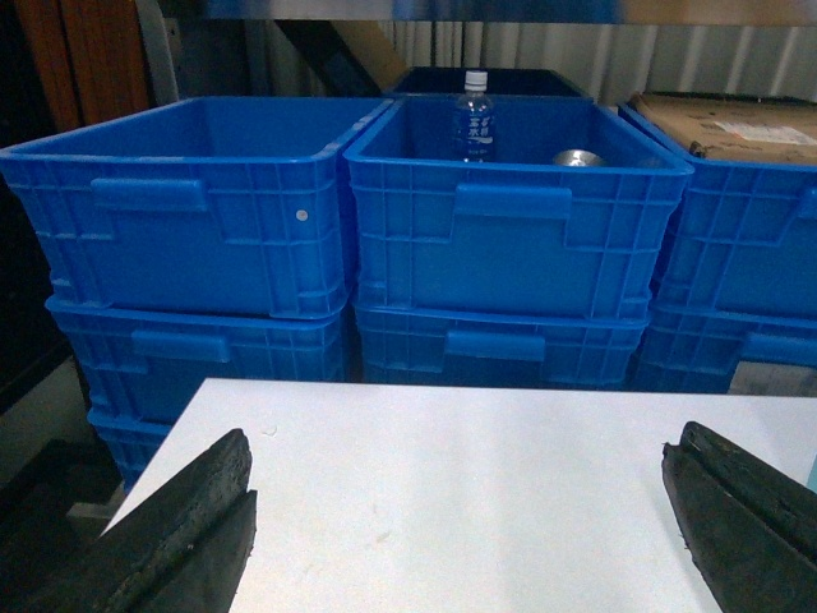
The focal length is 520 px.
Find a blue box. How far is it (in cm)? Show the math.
Pixel: (515, 235)
Endpoints: (358, 203), (672, 210)
Size in the image = √((672 − 358)² + (210 − 203)²) = 314 px
Actual size ≈ 29.1 cm
Distance = focal length × actual size / size in the image = 520 × 29.1 / 314 = 48.2 cm
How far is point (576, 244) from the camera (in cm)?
49.3
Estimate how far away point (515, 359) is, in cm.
55.5
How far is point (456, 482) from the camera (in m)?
0.417
